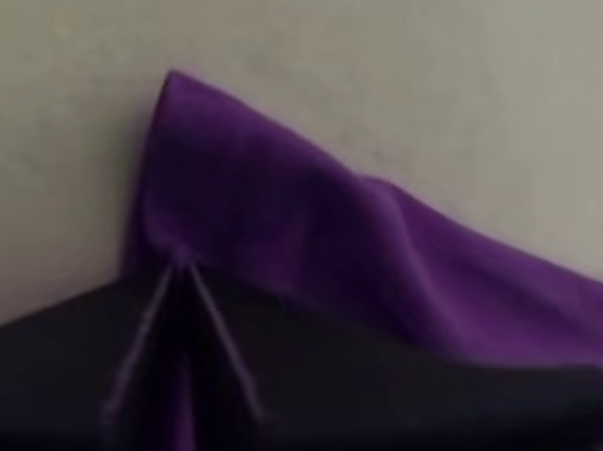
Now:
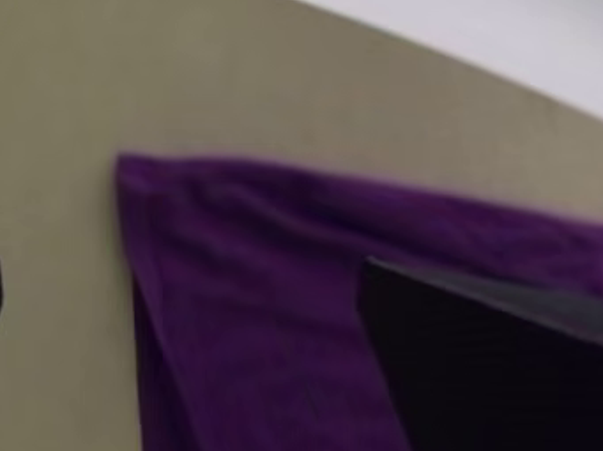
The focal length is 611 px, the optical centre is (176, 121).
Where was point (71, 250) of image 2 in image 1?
out of view
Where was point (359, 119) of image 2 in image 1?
[552, 77]
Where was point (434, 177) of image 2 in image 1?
out of view
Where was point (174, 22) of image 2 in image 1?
out of view
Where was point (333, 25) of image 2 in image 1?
out of view
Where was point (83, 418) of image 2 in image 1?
out of view
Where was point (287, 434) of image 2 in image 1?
out of view
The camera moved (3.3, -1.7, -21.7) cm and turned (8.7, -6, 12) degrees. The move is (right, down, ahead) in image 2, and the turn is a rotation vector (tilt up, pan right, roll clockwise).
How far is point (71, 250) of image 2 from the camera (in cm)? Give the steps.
Same point in image 1: out of view, so can't triangulate
Estimated depth ≈ 31.8 cm
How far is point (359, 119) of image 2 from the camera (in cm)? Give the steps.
Same point in image 1: (552, 77)
Lens distortion: too large to triangulate
Estimated depth ≈ 40.2 cm
